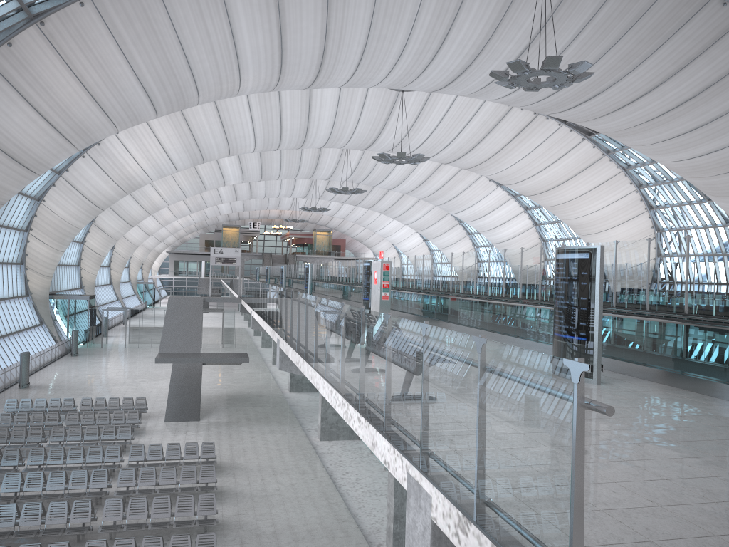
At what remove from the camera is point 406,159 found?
4237 centimetres

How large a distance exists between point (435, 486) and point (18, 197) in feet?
134

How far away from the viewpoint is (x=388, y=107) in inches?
1793

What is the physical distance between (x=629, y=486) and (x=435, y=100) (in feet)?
142

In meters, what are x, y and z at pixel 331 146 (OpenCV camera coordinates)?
(-2.73, -10.48, 52.07)

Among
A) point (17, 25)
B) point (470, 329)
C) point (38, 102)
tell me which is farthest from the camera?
point (38, 102)

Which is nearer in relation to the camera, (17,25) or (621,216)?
(17,25)

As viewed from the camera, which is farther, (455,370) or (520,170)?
(520,170)

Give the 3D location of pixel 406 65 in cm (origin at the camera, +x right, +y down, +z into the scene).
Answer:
(210, -1044, 3176)

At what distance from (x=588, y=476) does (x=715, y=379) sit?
4.44 m

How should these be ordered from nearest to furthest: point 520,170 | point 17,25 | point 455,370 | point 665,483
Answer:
point 455,370 < point 665,483 < point 17,25 < point 520,170

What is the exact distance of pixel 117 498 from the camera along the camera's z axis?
1501cm

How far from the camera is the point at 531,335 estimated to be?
12.5 m

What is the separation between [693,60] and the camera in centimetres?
3057

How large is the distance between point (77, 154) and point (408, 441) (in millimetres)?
41612

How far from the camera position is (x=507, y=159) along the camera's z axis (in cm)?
5127

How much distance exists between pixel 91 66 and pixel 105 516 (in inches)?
707

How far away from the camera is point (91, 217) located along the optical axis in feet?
153

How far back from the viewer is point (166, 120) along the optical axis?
4190 centimetres

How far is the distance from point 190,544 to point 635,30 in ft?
93.2

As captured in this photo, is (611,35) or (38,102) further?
(611,35)

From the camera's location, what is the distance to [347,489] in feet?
62.3

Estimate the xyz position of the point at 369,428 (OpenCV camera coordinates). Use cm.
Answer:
(5, 147, 600)
